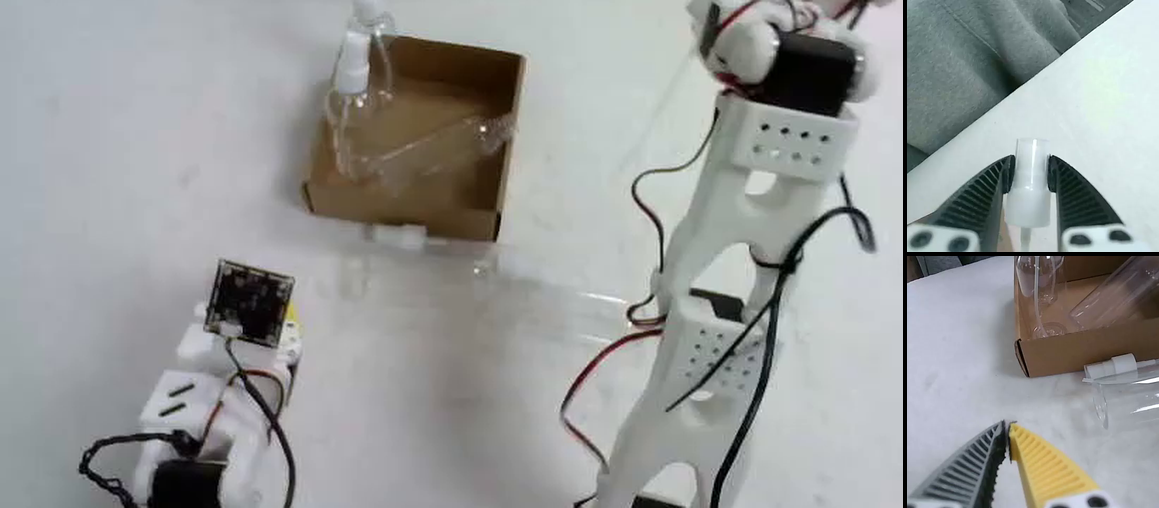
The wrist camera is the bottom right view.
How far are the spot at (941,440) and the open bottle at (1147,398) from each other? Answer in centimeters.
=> The distance is about 21.7 centimeters.
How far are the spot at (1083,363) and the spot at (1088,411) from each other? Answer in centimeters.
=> The distance is about 5.5 centimeters.
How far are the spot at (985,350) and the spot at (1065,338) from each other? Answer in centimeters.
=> The distance is about 12.6 centimeters.
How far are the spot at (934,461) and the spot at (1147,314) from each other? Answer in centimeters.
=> The distance is about 32.1 centimeters.
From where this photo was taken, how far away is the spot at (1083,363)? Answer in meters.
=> That's 0.267 meters.
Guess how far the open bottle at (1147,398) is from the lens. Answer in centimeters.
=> Maybe 24.1 centimeters.
